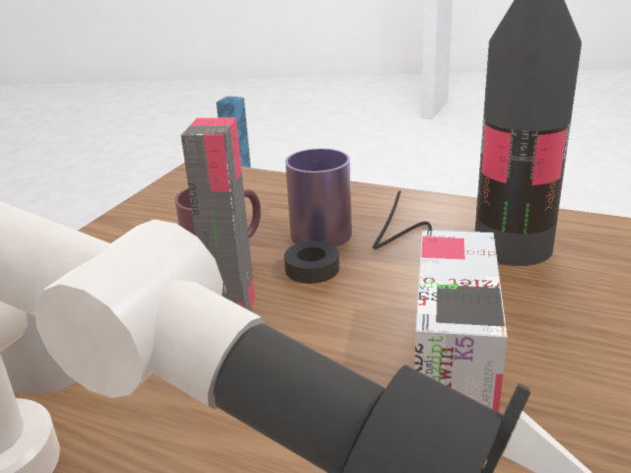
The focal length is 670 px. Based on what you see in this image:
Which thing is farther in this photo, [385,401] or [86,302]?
[86,302]

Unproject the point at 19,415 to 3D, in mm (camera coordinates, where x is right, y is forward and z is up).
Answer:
(-218, 493, -132)

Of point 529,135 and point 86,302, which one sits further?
point 529,135

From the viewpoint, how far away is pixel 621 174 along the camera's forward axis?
8.197 ft

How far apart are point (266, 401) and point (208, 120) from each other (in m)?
0.344

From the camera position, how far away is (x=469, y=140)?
2.892m

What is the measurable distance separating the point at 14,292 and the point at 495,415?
0.844ft

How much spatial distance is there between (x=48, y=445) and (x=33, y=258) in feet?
0.658

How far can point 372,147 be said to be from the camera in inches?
113.13

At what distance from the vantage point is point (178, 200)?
721mm

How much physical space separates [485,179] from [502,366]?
27.5 centimetres

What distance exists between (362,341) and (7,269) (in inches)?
13.75

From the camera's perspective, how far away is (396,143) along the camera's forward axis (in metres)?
2.902

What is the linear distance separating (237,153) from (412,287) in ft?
0.776

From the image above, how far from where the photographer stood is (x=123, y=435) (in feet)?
1.755

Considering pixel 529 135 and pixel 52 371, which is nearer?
pixel 52 371

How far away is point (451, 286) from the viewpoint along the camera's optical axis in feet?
1.782

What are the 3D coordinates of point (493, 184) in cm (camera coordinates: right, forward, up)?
(18.8, 70.7, 5.5)

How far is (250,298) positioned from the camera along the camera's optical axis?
2.227 feet

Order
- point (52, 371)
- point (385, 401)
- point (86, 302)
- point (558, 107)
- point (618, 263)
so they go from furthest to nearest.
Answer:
point (618, 263) → point (558, 107) → point (52, 371) → point (86, 302) → point (385, 401)

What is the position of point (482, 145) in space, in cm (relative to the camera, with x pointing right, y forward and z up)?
(17.8, 71.3, 9.7)

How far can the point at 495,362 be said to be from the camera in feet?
1.620

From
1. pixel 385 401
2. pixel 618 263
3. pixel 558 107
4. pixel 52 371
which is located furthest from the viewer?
pixel 618 263
